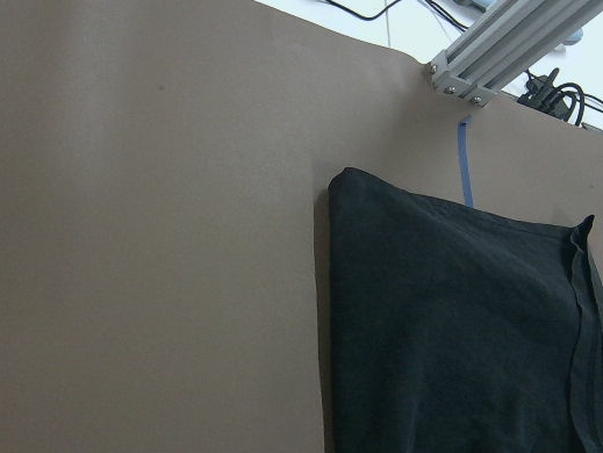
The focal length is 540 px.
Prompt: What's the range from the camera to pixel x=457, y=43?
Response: Depth: 490 mm.

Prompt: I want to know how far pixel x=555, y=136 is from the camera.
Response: About 588 mm from the camera.

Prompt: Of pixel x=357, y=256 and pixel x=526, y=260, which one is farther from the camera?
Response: pixel x=526, y=260

